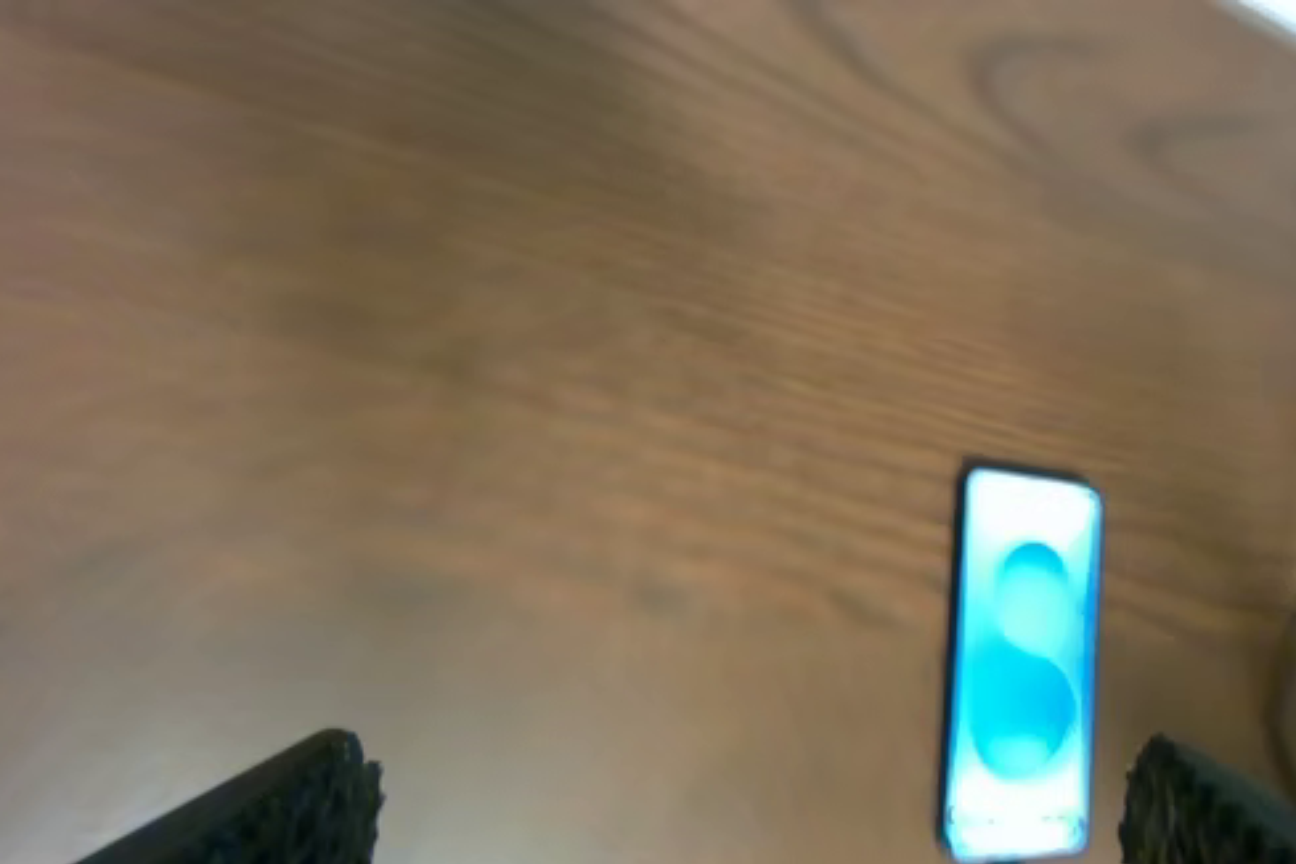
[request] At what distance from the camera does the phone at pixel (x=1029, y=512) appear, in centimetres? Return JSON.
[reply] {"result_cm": 36.4}
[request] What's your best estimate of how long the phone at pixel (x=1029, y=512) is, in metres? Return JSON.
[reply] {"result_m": 0.160}
